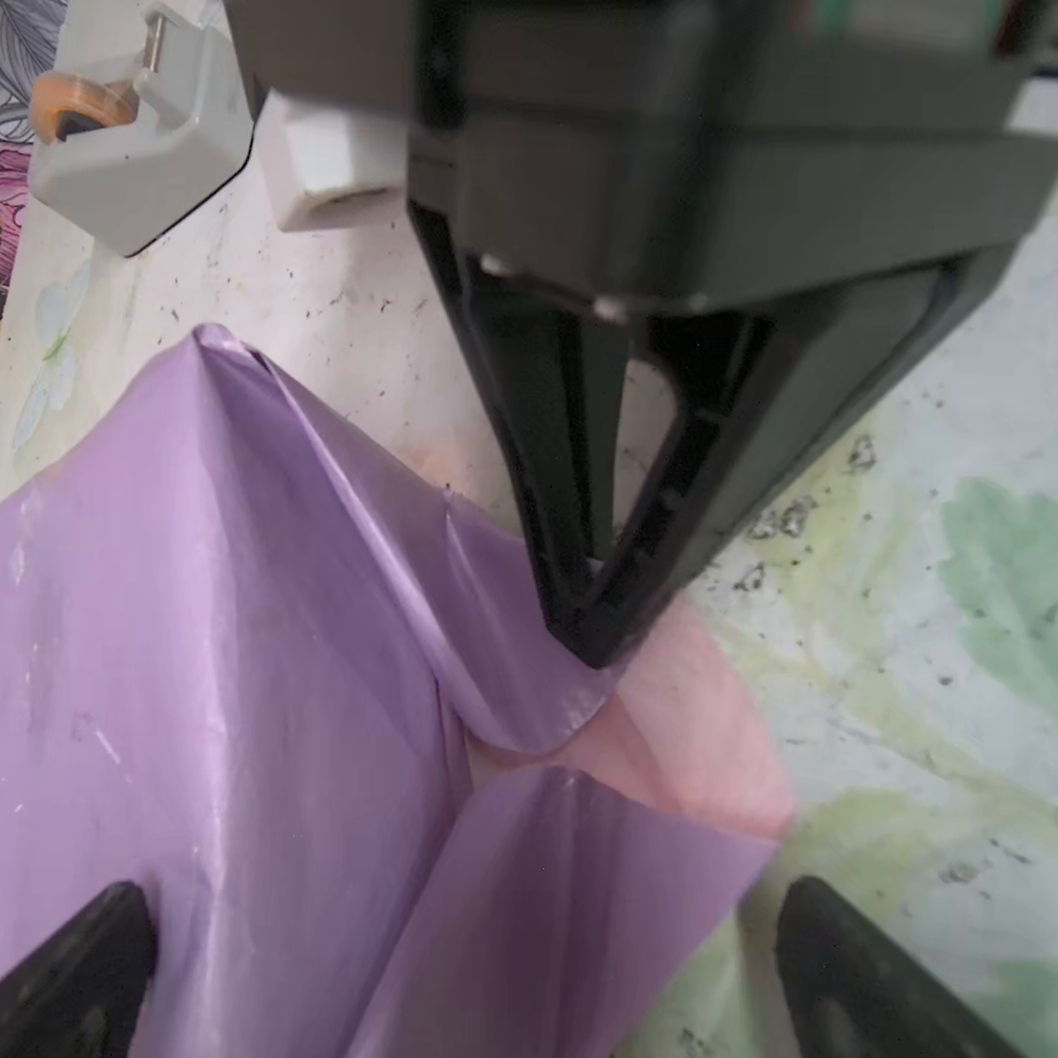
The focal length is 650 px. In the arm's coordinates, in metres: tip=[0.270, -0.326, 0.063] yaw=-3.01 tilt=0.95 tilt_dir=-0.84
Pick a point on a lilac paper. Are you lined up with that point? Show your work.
Lilac paper: pixel (189, 673)
Spot straight below the gripper: (606, 877)
Gap right in the image ≈ -0.033 m
Gap up in the image ≈ 0.035 m
Image right, in the arm's axes = (cos(yaw), sin(yaw)) = (cos(-3.01), sin(-3.01)) = (-0.991, -0.131)
Image up, in the arm's axes = (-sin(yaw), cos(yaw)) = (0.131, -0.991)
Move = gap right · image right + gap up · image up = -0.033 · (-0.991, -0.131) + 0.035 · (0.131, -0.991) = (0.037, -0.030) m
Target = tip + move = (0.270, -0.326) + (0.037, -0.030) = (0.307, -0.356) m
Distance to move = √(0.037² + (-0.030)²) = 0.048 m
Lined up (within 0.02 m)? 0.048 ≥ 0.02, so no
